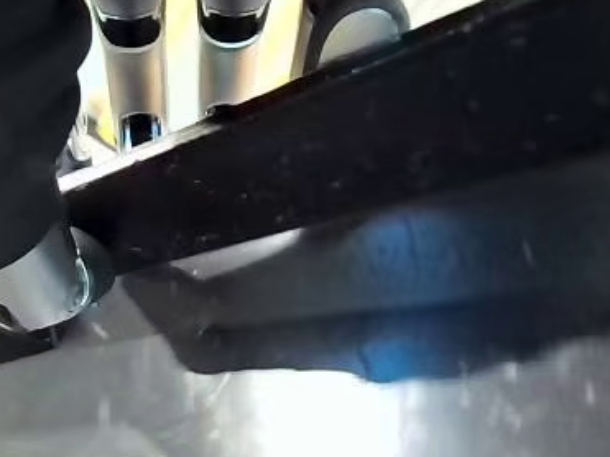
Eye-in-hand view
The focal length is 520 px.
### Compute the depth of the spot at (406, 97) in camera coordinates.
A) 25.1 cm
B) 12.0 cm
C) 52.6 cm
B) 12.0 cm

### What's the depth of the spot at (599, 429) in this frame?
A) 10.5 cm
B) 20.7 cm
A) 10.5 cm

### Between the spot at (240, 444) and the spot at (270, 267), how much farther out is the latter?
A) 4.4 cm
B) 2.0 cm
C) 9.5 cm
D) 0.9 cm
B) 2.0 cm

### Find the distance between the spot at (480, 350) and the camera.
A) 6.8 cm
B) 11.6 cm
B) 11.6 cm

### Identify the one closer to the camera: the spot at (553, 449) or the spot at (120, 160).
A) the spot at (553, 449)
B) the spot at (120, 160)
A) the spot at (553, 449)

